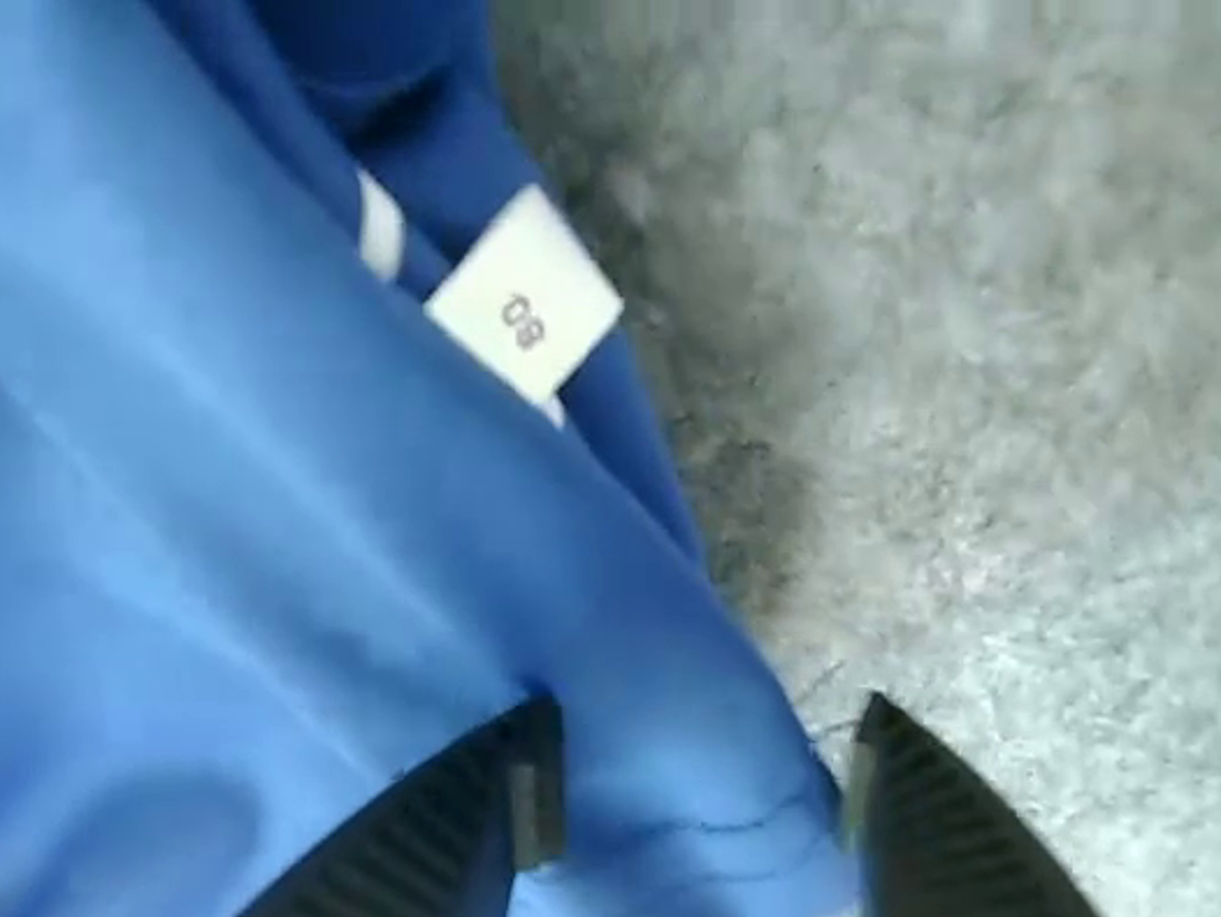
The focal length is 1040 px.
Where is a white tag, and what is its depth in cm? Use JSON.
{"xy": [525, 302], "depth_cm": 10.9}
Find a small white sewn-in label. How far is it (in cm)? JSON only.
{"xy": [381, 221], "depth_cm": 10.6}
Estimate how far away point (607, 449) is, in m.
0.12
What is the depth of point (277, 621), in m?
0.13
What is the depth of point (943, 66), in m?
0.11
